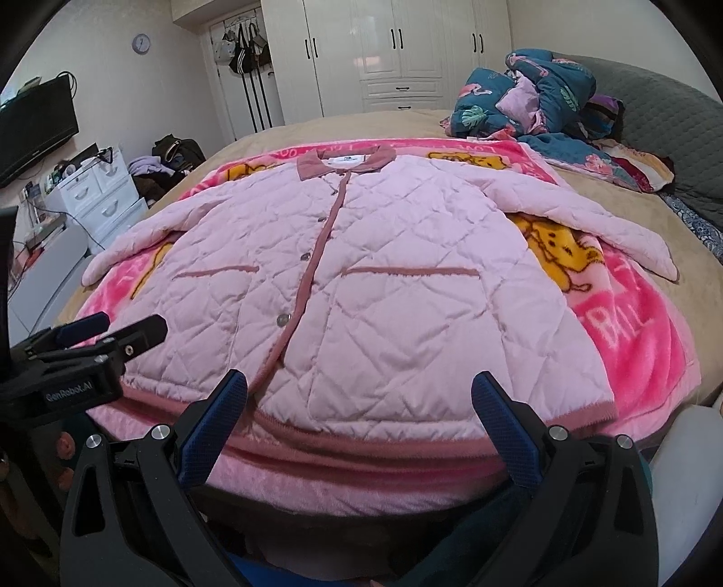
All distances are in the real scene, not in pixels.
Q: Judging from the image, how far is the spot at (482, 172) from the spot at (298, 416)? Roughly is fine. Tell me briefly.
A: About 491 mm, straight-line.
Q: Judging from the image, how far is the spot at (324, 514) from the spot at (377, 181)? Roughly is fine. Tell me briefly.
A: About 512 mm, straight-line.
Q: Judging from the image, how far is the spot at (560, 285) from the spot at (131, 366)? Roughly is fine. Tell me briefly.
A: About 515 mm, straight-line.
